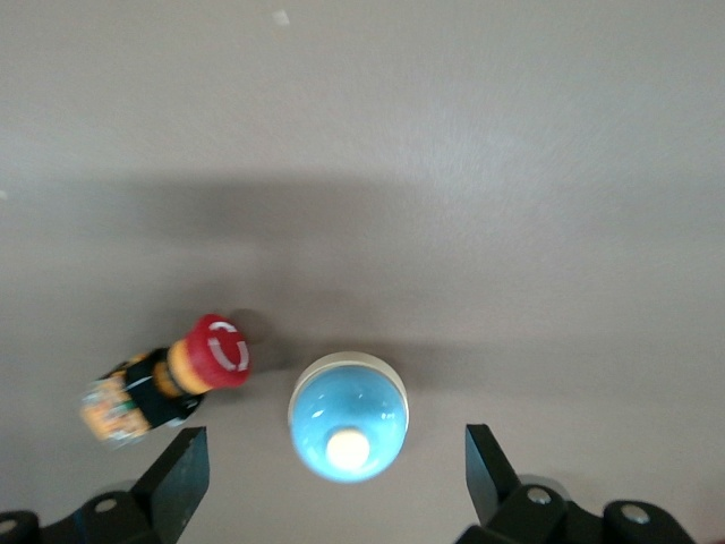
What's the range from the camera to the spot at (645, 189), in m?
0.22 m

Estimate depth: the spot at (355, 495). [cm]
25 cm

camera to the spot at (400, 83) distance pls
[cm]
21 cm

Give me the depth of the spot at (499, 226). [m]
0.22 m

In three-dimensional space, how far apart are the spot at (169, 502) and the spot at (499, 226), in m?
0.18 m

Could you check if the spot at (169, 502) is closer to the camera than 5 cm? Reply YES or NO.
NO

